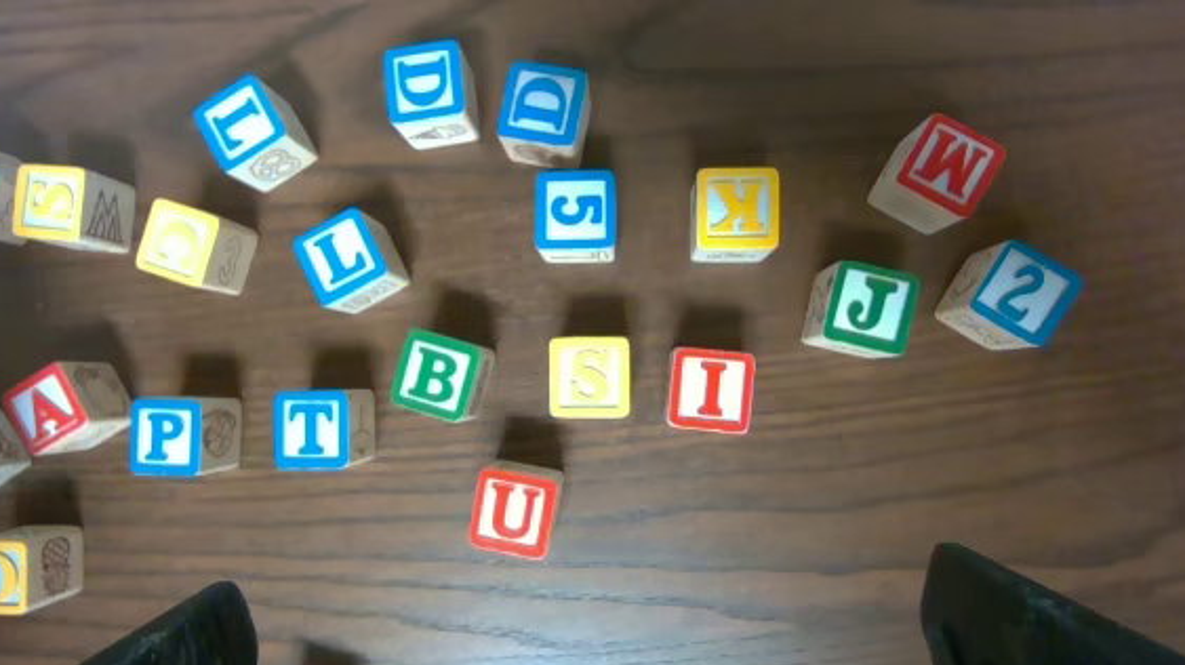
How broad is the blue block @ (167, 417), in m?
0.029 meters

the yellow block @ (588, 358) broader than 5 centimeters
no

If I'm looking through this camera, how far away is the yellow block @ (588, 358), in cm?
25.7 centimeters

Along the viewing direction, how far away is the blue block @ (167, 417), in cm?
27.2 centimeters

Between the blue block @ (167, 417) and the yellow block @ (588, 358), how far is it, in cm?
17.0 centimeters

